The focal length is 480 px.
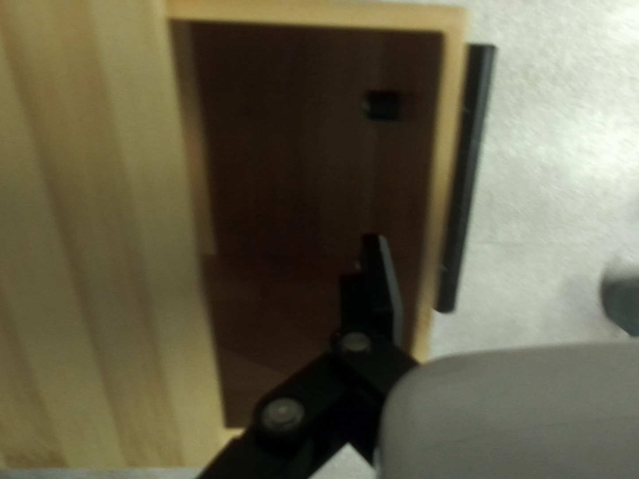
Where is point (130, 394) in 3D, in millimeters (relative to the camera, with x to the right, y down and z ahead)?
(-64, 52, 165)

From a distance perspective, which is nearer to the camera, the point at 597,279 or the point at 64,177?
the point at 64,177

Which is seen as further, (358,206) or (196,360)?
(358,206)

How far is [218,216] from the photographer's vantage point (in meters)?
0.300

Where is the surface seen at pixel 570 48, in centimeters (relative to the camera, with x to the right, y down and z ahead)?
(14.2, -10.8, 26.3)

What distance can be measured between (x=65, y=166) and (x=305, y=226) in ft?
0.590

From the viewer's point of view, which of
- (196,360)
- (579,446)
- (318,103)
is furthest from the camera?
(318,103)

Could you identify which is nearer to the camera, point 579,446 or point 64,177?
point 579,446

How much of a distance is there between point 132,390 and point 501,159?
0.785 feet

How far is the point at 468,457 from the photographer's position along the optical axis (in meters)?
0.066

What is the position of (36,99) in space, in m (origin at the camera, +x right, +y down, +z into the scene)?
(-0.070, -0.035, 0.122)

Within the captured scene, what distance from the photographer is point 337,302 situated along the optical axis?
25.8 centimetres

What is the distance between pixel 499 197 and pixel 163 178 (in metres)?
0.234

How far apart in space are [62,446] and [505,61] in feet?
0.915

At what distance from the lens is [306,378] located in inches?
4.25

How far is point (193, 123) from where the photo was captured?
0.912 feet

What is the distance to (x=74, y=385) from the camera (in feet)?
0.537

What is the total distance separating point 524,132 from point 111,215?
24.2 centimetres

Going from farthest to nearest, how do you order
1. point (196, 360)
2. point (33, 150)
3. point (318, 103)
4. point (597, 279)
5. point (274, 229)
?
point (597, 279), point (274, 229), point (318, 103), point (196, 360), point (33, 150)

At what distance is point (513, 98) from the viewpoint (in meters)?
0.275

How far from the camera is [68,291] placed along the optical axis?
147 millimetres

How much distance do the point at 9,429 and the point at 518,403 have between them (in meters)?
0.177

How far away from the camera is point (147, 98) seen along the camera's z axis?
0.121 meters
